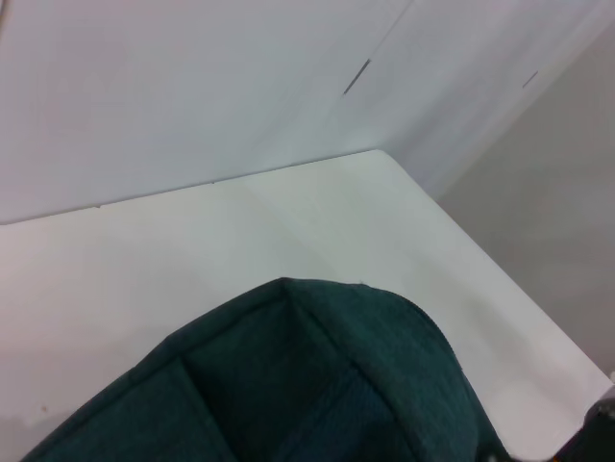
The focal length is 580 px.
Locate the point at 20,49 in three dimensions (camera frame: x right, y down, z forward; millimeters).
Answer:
(-137, -90, 289)

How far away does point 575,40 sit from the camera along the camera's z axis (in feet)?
3.894

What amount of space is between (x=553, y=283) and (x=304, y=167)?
1129 mm

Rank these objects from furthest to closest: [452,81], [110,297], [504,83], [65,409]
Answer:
1. [504,83]
2. [452,81]
3. [110,297]
4. [65,409]

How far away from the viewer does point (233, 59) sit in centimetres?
41.8

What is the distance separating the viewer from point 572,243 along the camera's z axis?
1.512 meters

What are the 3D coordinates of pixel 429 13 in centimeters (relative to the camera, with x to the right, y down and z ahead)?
(12.7, -21.9, 58.8)

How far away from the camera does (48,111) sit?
1.103ft

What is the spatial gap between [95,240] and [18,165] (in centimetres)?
9.0

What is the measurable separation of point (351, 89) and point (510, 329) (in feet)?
1.125

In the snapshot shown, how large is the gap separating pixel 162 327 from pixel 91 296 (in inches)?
2.05

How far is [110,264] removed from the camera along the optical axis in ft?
1.388

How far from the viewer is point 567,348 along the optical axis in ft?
2.455

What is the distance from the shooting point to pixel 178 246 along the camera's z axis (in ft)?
1.555

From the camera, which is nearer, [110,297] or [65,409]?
[65,409]

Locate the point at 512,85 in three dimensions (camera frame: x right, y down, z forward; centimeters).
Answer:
(40.3, -28.3, 112.6)

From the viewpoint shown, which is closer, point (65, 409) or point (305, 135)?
point (65, 409)

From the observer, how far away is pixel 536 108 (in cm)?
146.9

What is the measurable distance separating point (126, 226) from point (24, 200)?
0.084 m

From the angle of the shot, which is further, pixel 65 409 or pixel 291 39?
pixel 291 39

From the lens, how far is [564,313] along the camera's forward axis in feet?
5.169

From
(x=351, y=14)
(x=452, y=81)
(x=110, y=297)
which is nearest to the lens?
(x=110, y=297)

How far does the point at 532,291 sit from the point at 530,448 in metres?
1.117
